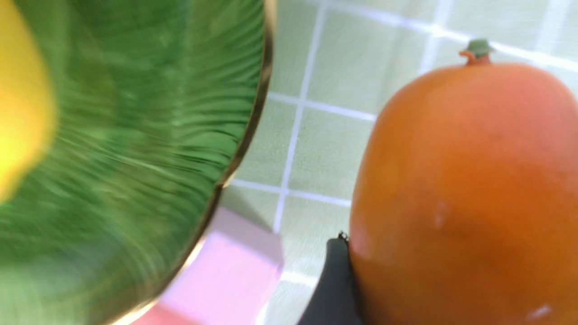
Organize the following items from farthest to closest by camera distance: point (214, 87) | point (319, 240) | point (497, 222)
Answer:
point (319, 240)
point (214, 87)
point (497, 222)

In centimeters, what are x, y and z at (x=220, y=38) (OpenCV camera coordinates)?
(-2.6, -4.4, 13.8)

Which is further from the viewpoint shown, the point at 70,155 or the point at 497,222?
the point at 70,155

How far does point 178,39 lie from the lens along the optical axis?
0.145 m

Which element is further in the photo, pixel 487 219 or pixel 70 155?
pixel 70 155

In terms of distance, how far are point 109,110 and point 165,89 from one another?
0.086 ft

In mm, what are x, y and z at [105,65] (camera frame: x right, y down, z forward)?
(-72, -39, 154)

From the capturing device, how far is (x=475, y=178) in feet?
0.239

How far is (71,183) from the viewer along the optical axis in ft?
0.533

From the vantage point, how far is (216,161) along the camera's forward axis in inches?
5.65

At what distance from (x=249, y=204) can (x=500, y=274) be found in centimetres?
11.6

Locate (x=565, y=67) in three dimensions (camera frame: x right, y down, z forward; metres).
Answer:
(0.110, -0.042, 0.170)

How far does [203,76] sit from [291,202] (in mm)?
63

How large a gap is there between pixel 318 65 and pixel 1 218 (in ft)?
0.459

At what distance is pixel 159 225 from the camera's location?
0.496 ft

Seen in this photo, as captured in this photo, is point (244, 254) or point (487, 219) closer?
point (487, 219)

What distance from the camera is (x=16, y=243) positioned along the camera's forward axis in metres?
0.164

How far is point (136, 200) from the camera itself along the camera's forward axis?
15.7cm

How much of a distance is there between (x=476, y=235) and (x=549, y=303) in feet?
0.051

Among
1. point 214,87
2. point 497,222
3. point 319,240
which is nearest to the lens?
point 497,222

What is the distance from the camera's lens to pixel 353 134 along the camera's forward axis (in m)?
0.169

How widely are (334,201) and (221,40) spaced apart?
7.9 cm

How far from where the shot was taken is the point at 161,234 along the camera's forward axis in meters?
0.150
